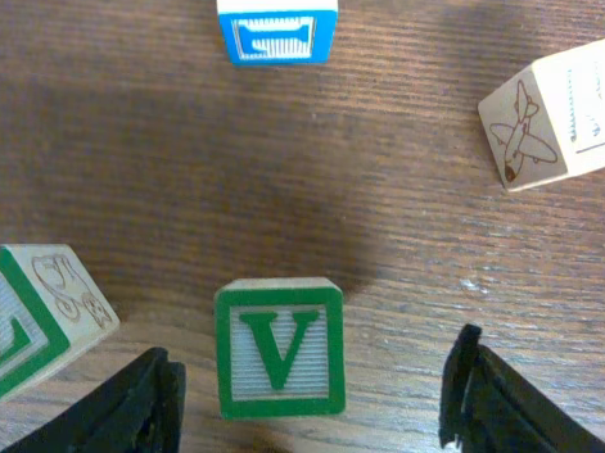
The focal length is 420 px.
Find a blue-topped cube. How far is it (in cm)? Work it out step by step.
Position in the image: (278, 23)
Endpoints: (221, 28), (334, 28)
Apparent size = 334 - 221 = 113 px
Real size ≈ 3.1 cm
Distance from the camera = focal length * real size / apparent size = 420 * 3.1 / 113 = 11.5 cm
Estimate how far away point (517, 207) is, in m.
0.134
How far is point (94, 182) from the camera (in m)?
0.133
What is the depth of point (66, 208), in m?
0.132
